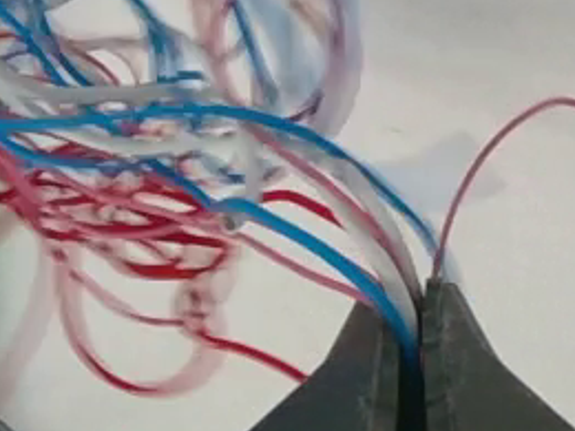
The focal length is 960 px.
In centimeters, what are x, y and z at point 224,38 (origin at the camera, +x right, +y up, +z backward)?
(-2.6, 7.3, -39.3)

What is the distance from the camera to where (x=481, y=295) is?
1.054ft

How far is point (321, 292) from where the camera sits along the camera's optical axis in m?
0.387

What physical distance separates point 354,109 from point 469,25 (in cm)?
6.3

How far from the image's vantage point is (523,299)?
30.8 centimetres

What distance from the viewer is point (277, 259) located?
15.83 inches

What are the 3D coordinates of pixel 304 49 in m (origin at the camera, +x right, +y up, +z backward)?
(0.006, 0.063, -0.360)

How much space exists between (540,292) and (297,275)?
0.122 meters

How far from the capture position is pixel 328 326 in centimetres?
38.8

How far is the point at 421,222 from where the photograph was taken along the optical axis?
335 mm

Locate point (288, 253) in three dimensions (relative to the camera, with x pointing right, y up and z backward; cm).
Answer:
(0.1, -1.5, -39.5)

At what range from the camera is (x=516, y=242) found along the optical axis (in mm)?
305

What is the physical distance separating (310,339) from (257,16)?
0.133 m

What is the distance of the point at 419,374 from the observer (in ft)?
0.340

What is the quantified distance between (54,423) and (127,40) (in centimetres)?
27.1

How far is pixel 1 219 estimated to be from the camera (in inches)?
23.59
